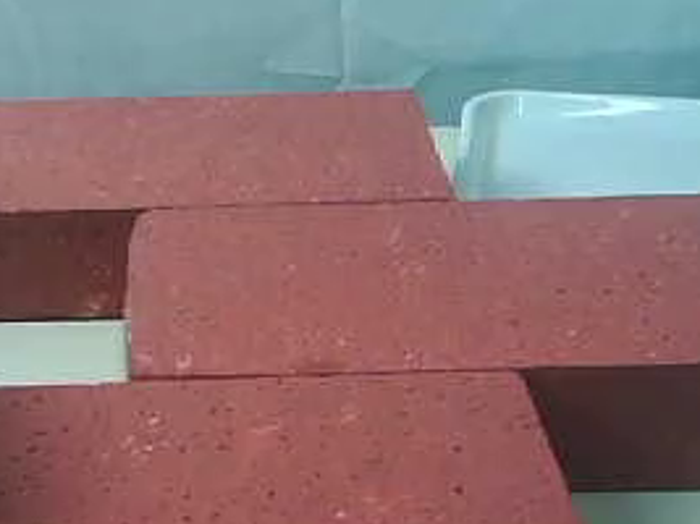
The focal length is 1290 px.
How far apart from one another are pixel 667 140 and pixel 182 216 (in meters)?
0.299

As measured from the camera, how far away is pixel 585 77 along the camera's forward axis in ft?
2.418

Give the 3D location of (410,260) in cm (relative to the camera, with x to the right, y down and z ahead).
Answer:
(2.1, 0.0, 46.5)

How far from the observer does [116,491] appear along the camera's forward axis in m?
0.346

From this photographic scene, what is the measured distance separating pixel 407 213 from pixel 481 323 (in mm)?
82

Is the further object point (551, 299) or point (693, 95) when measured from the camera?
point (693, 95)

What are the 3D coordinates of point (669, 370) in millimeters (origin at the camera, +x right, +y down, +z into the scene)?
(98, 34, 411)

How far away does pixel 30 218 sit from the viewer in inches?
19.47

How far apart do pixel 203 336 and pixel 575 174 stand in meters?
0.288

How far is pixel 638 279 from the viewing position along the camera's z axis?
18.00 inches

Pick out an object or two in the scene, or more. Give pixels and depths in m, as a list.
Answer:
- laid red bricks (161, 483): 0.351 m

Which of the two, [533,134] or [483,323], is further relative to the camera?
[533,134]

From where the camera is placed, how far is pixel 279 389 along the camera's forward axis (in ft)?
1.285

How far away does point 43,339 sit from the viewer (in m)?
0.503

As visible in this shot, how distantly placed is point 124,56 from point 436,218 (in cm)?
29.7

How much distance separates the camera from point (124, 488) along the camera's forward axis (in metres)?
0.348

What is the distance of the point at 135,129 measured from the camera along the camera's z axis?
0.564 meters

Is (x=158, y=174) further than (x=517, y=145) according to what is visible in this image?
No
